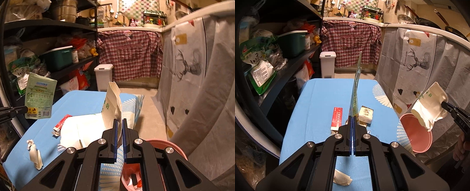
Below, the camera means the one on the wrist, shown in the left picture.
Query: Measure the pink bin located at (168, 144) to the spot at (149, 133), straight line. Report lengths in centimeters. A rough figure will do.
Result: 40 centimeters
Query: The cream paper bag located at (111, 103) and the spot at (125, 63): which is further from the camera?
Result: the spot at (125, 63)
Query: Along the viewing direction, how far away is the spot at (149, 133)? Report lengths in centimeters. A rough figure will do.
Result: 72 centimeters
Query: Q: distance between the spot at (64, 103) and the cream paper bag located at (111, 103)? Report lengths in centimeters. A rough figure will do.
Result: 49 centimeters
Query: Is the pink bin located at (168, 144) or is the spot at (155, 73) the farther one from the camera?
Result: the spot at (155, 73)
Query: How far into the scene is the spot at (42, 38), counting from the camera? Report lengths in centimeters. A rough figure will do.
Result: 68 centimeters
